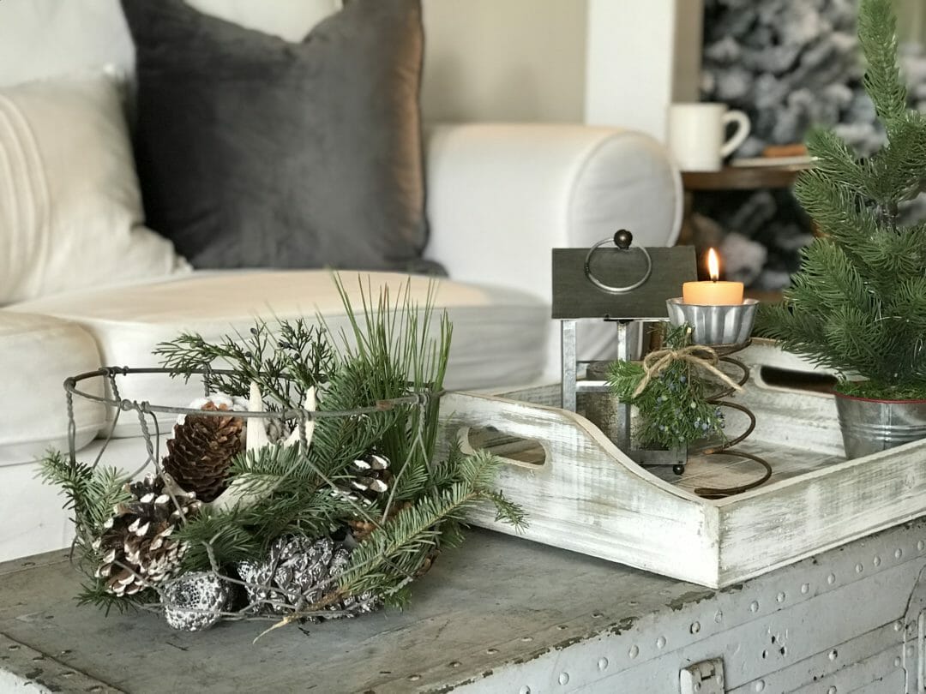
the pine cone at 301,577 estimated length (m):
0.10
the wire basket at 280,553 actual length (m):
0.24
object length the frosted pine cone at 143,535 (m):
0.09
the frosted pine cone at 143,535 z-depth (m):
1.20
